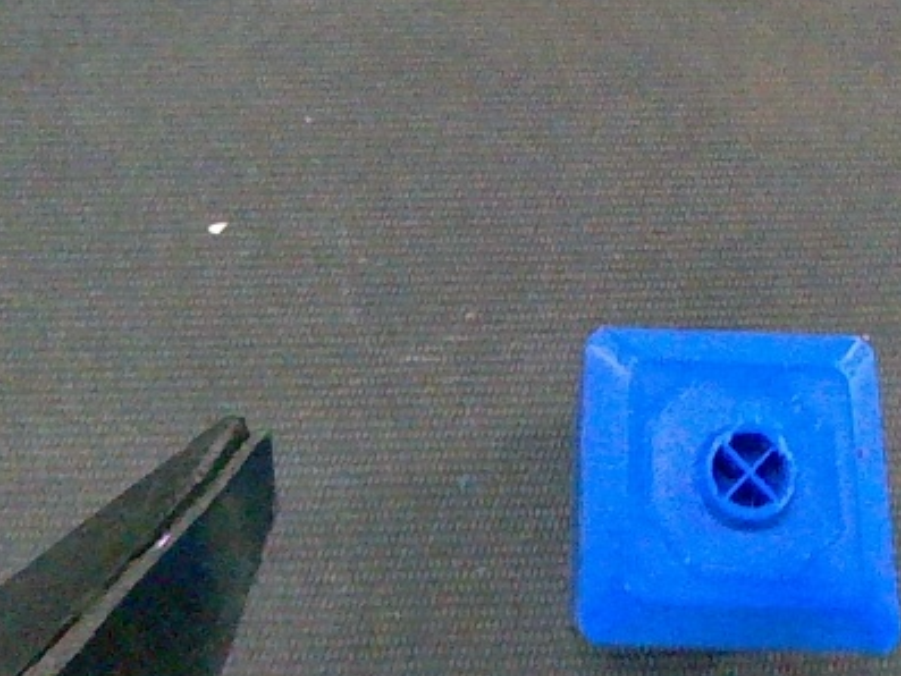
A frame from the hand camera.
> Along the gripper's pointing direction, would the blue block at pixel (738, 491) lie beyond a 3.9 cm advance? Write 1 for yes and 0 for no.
0
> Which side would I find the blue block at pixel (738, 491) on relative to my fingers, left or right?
Right.
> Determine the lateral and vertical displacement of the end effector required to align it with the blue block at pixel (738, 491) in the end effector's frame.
1.4 cm right, 2.8 cm down.
